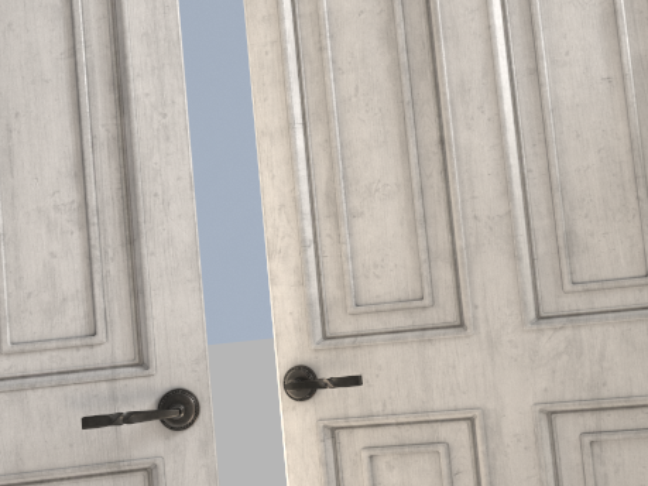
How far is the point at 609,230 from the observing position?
8.54ft

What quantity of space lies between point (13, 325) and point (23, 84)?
47 centimetres

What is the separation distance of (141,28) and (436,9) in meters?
0.65

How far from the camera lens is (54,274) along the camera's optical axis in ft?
8.16

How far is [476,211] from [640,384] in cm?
50

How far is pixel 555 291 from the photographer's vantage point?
2644 millimetres

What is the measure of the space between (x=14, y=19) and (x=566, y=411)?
1.38m

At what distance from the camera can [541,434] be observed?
263 centimetres

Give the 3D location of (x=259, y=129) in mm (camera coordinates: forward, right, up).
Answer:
(2882, -148, 261)

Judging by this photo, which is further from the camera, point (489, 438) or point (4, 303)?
point (489, 438)

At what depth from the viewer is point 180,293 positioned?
2.47 meters

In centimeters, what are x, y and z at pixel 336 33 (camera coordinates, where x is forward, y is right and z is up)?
(283, 3, 48)

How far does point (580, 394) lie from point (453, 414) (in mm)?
279

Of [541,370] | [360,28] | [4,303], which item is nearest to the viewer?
[4,303]

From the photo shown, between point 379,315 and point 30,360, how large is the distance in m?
0.75

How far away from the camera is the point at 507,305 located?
2663mm

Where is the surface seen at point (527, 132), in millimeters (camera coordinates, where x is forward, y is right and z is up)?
(2667, 438, 238)

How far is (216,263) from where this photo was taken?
145 feet

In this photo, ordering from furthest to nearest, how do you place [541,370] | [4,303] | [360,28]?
[360,28], [541,370], [4,303]

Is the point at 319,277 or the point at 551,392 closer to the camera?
the point at 551,392

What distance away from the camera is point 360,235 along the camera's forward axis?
2.81 metres

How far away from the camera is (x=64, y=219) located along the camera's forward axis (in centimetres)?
249
